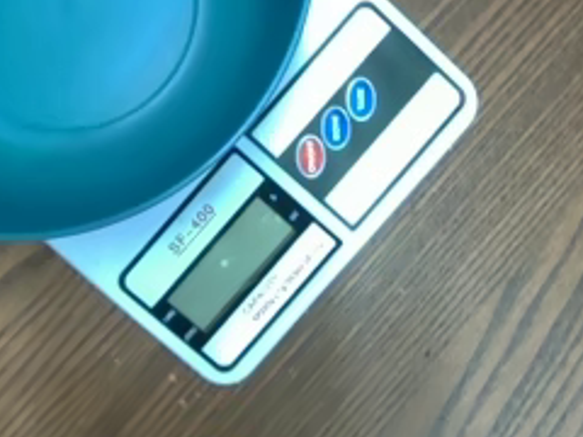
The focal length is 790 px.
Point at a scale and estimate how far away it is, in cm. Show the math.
Position in the image: (214, 265)
Edges: (139, 321), (410, 25)
Size in pixels = sqrt((410 - 139)^2 + (321 - 25)^2) = 401 px
True size: about 15.1 cm
Depth = focal length * true size / size in pixels = 790 * 15.1 / 401 = 29.7 cm
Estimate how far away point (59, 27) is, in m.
0.28
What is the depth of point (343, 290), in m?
0.32
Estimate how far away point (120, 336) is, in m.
0.32
